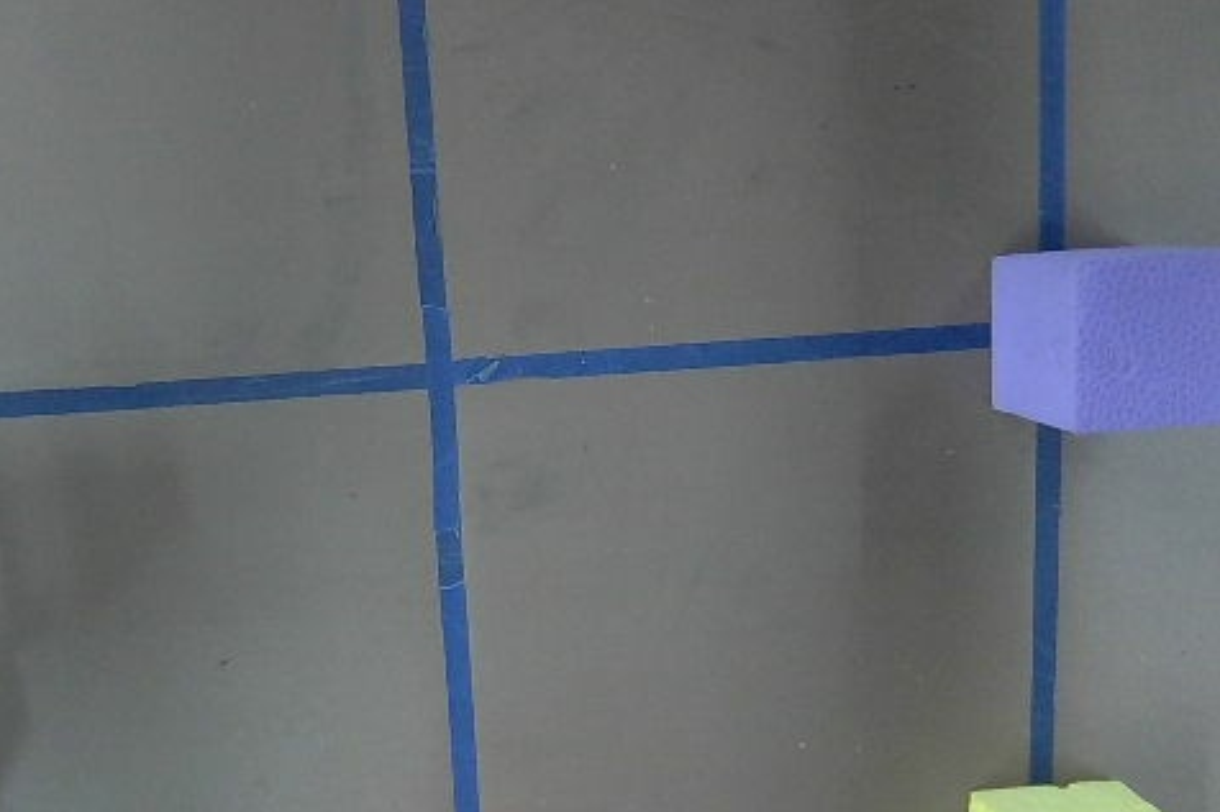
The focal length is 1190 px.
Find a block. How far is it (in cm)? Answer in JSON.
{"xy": [1113, 341], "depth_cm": 40.0}
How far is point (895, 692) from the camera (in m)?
0.486
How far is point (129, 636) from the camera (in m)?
0.474
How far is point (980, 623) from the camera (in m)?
0.482
